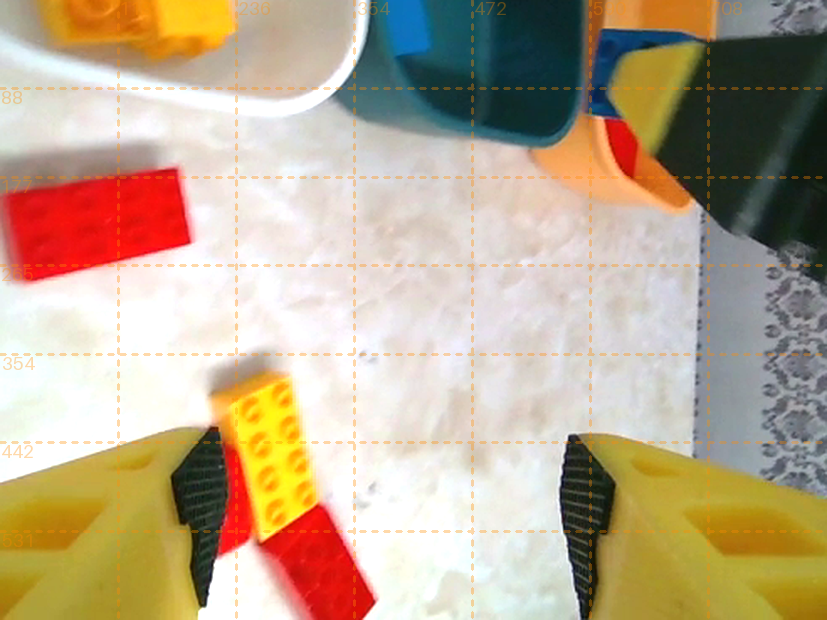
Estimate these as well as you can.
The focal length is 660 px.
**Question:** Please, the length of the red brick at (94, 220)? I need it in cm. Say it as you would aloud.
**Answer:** Six centimetres.

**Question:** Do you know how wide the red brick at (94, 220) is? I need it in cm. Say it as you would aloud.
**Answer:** Three centimetres.

